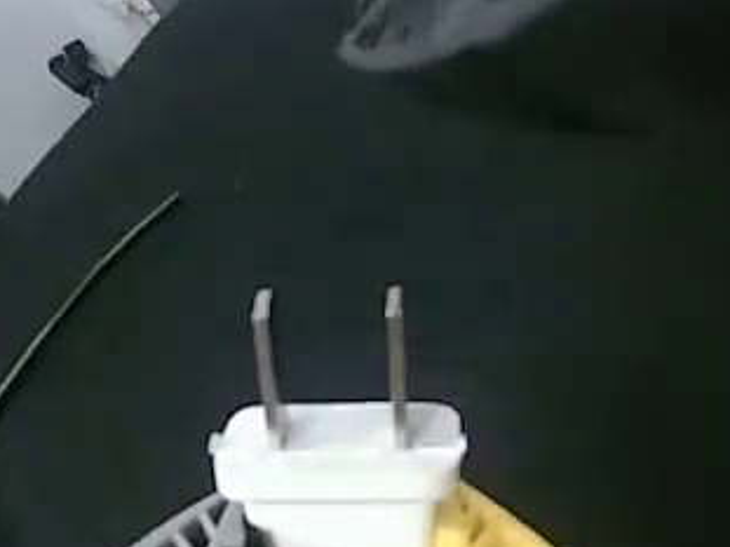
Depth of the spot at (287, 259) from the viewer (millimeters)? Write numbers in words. three hundred sixty-one millimetres
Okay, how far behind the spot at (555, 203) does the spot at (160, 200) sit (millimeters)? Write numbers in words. ninety-six millimetres
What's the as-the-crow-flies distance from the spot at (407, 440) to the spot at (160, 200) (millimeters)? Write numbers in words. three hundred fifteen millimetres
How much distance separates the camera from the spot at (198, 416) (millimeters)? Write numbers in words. three hundred thirty-four millimetres
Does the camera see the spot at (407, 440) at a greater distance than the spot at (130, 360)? no
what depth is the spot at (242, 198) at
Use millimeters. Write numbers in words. three hundred ninety-three millimetres
